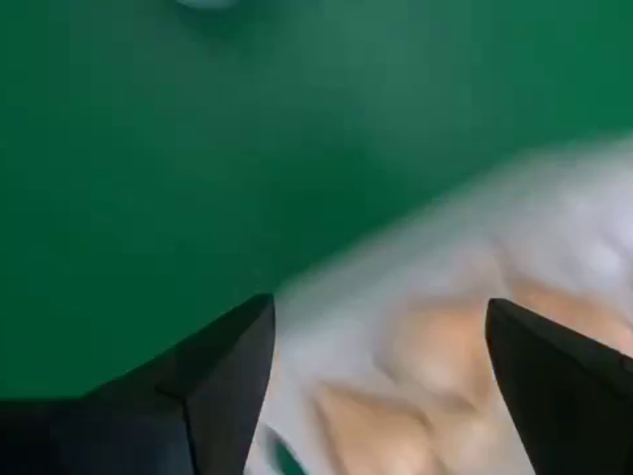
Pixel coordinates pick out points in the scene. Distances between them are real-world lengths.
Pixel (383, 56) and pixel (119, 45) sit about 118mm from each other.
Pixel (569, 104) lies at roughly 193mm from the camera.
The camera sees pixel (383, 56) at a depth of 192mm.
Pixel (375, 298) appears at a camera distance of 220mm.
